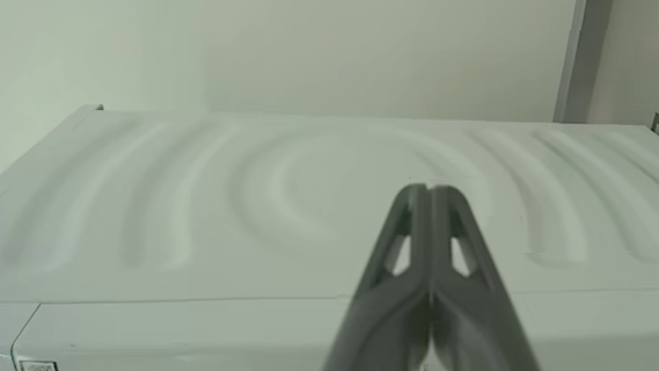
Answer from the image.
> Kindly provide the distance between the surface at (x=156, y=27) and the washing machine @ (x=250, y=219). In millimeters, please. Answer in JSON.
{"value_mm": 438}
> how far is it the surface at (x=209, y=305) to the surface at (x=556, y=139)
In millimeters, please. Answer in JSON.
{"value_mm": 437}
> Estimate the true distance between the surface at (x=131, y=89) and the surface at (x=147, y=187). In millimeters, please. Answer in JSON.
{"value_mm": 372}
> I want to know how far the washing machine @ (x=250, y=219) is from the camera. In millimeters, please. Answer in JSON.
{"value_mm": 475}
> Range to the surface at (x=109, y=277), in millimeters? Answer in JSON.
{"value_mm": 416}
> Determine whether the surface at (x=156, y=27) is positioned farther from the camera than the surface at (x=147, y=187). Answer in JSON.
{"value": true}
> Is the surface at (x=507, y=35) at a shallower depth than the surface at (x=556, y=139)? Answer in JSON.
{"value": false}
